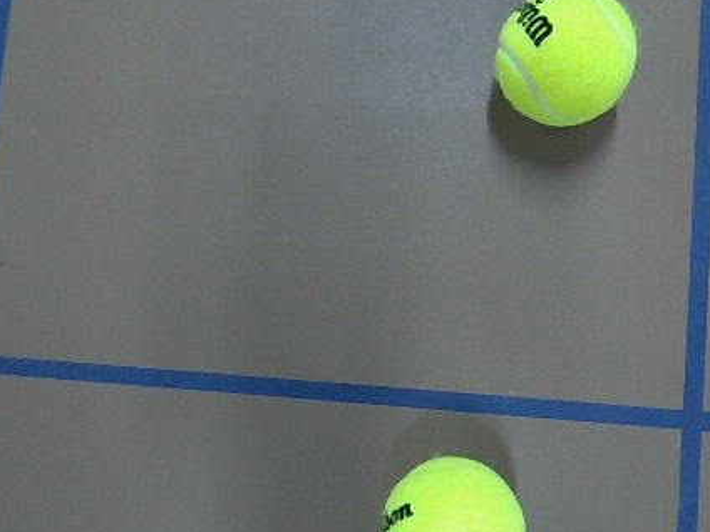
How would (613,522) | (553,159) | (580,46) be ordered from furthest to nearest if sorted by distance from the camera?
1. (553,159)
2. (613,522)
3. (580,46)

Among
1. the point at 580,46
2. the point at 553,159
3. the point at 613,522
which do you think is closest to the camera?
the point at 580,46

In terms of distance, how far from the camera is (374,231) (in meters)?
0.423

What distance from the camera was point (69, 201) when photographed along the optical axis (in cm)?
44.0

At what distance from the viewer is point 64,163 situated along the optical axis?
17.46 inches

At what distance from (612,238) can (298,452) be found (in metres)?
0.203

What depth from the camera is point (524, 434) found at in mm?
403

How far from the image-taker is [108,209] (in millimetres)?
438

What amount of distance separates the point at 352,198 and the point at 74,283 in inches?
6.42

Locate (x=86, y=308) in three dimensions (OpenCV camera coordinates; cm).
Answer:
(-15.0, 2.4, 43.2)

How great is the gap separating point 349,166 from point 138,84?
0.131 metres

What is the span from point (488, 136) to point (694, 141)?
10.9 cm

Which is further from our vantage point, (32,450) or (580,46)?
(32,450)

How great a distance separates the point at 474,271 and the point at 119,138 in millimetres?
213

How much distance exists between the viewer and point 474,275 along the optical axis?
41.5cm

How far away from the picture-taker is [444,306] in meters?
0.415

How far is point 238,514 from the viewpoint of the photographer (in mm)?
411

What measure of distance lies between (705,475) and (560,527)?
0.260ft

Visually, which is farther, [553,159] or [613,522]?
[553,159]

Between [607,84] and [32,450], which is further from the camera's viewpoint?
[32,450]

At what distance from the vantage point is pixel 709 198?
16.10 inches

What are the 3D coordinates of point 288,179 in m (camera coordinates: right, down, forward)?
(-0.037, -0.048, 0.431)

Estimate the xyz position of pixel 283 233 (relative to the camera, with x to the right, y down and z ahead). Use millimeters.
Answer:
(-39, -18, 427)
